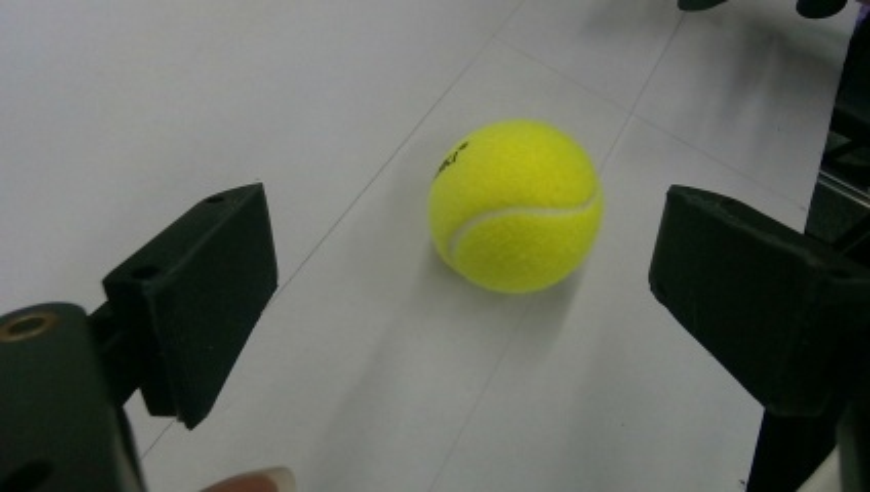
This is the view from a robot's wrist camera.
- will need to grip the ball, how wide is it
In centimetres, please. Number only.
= 6.2
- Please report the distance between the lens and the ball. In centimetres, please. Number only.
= 14.7
